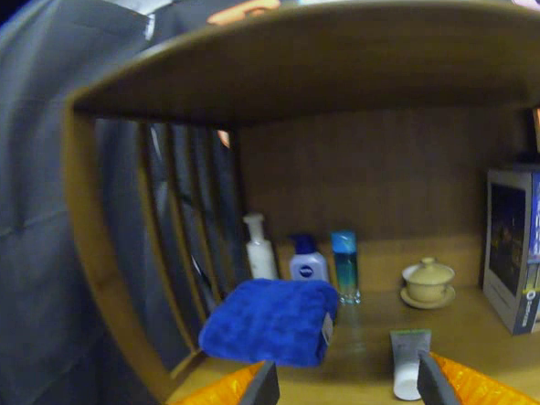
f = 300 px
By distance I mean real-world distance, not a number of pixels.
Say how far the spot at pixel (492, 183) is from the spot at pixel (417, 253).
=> 19.8cm
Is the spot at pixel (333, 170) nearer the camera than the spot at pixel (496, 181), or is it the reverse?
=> Looks like the spot at pixel (496, 181).
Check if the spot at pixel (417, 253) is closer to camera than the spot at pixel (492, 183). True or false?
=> false
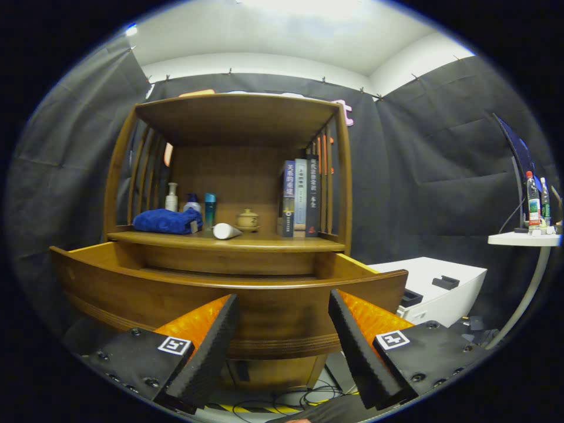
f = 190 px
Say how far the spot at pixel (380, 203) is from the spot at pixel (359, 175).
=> 27.2cm
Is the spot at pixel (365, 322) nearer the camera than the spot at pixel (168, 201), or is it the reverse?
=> Looks like the spot at pixel (365, 322).
